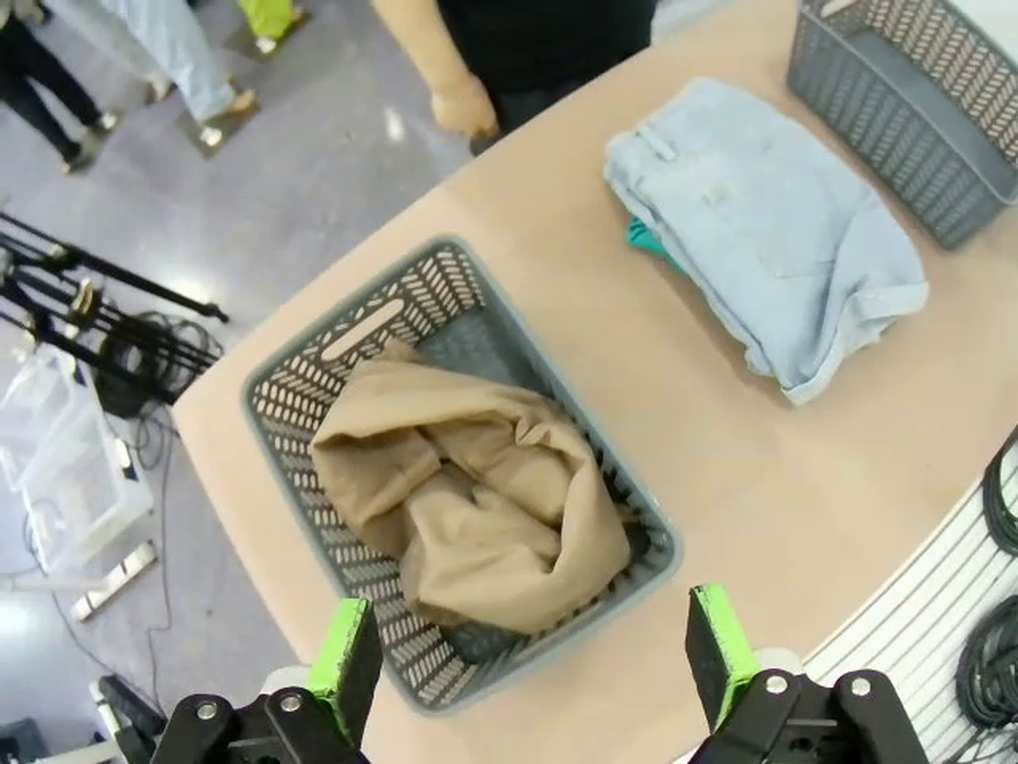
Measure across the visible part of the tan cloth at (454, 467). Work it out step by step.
Actual size ≈ 25.7 cm
Opposite edges: (372, 360), (566, 613)
Size in the image = sqrt((566 - 372)^2 + (613 - 360)^2) = 319 px
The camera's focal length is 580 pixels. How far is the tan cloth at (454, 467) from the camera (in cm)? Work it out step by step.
Depth = focal length * actual size / size in the image = 580 * 25.7 / 319 = 46.7 cm
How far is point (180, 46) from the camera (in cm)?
138.1
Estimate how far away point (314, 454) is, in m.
0.421
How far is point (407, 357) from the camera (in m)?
0.512
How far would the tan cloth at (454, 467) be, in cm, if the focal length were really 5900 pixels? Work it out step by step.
Depth = focal length * actual size / size in the image = 5900 * 25.7 / 319 = 475.3 cm
